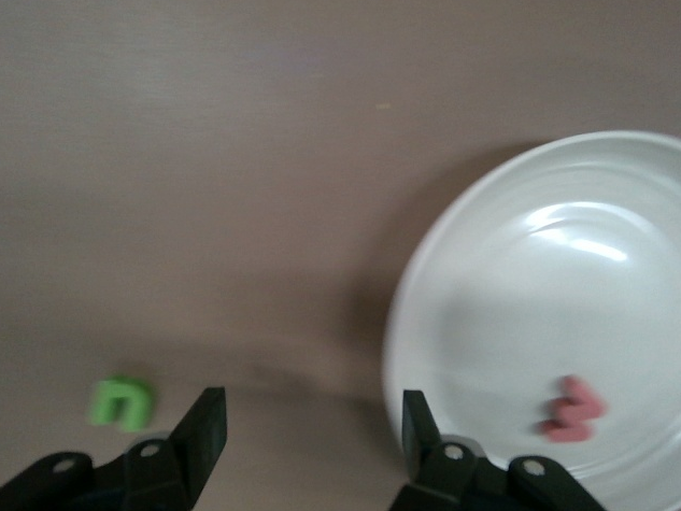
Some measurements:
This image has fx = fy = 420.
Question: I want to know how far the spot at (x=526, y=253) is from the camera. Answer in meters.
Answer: 0.203m

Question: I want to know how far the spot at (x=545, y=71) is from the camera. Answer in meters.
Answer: 0.197m

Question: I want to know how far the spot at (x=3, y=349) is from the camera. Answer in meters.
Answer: 0.199m

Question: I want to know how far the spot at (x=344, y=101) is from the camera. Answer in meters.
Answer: 0.193m

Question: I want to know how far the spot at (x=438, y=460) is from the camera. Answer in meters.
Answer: 0.108m

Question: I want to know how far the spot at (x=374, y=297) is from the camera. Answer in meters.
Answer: 0.207m

